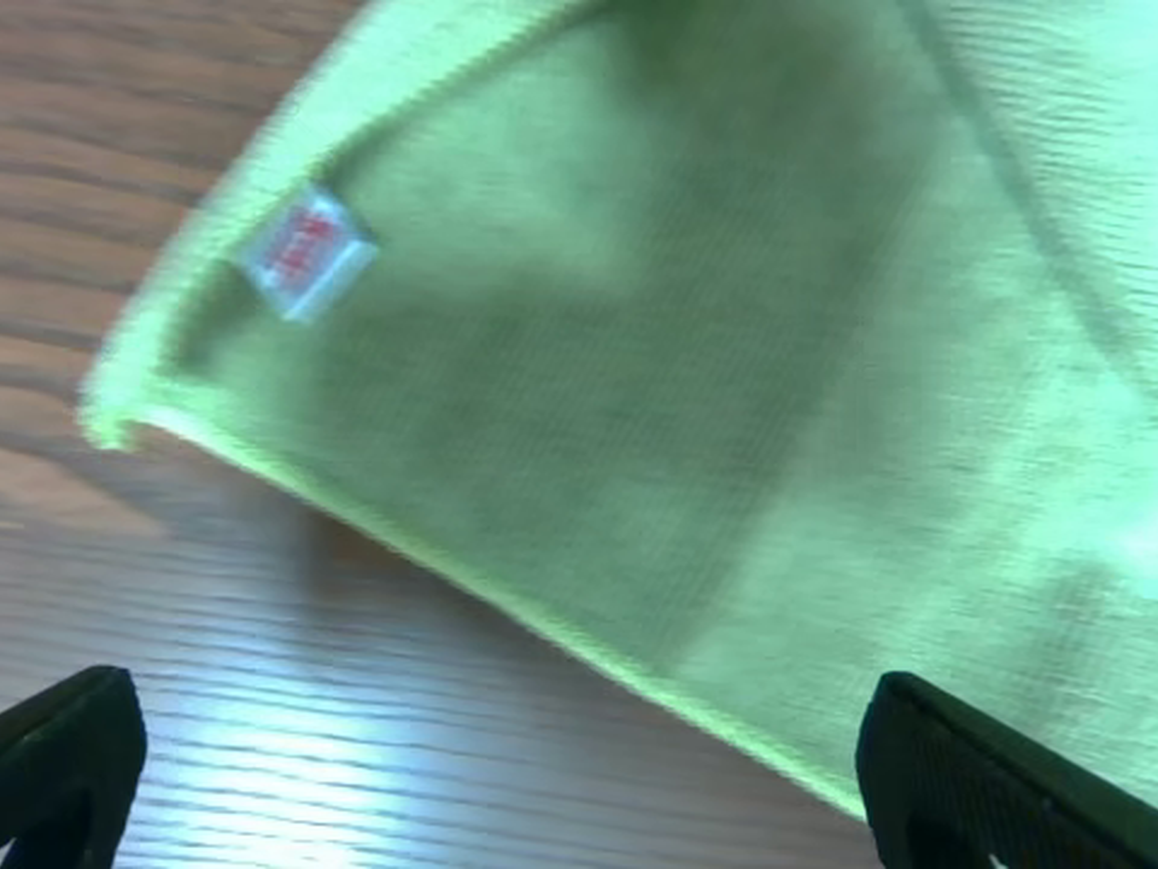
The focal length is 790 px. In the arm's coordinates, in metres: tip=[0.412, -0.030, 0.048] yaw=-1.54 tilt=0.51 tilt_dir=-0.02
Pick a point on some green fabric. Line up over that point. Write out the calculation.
Green fabric: at (768, 377)
Spot straight below the gripper: (480, 624)
Gap right in the picture ≈ 0.058 m
Gap up in the picture ≈ 0.049 m
Picture right, in the arm's axes = (cos(yaw), sin(yaw)) = (cos(-1.54), sin(-1.54)) = (0.031, -1.000)
Picture up, in the arm's axes = (-sin(yaw), cos(yaw)) = (1.000, 0.031)
Move = gap right · picture right + gap up · picture up = 0.058 · (0.031, -1.000) + 0.049 · (1.000, 0.031) = (0.051, -0.056) m
Target = tip + move = (0.412, -0.030) + (0.051, -0.056) = (0.463, -0.086) m
Length of the move = √(0.051² + (-0.056)²) = 0.076 m
Lined up to begin with (within 0.02 m)? 0.076 ≥ 0.02, so no
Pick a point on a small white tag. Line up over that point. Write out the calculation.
Small white tag: at (307, 254)
Spot straight below the gripper: (480, 624)
Gap right in the picture ≈ -0.035 m
Gap up in the picture ≈ 0.072 m
Picture right, in the arm's axes = (cos(yaw), sin(yaw)) = (cos(-1.54), sin(-1.54)) = (0.031, -1.000)
Picture up, in the arm's axes = (-sin(yaw), cos(yaw)) = (1.000, 0.031)
Move = gap right · picture right + gap up · picture up = -0.035 · (0.031, -1.000) + 0.072 · (1.000, 0.031) = (0.071, 0.037) m
Target = tip + move = (0.412, -0.030) + (0.071, 0.037) = (0.483, 0.007) m
Length of the move = √(0.071² + 0.037²) = 0.080 m
Lined up to begin with (within 0.02 m)? 0.080 ≥ 0.02, so no
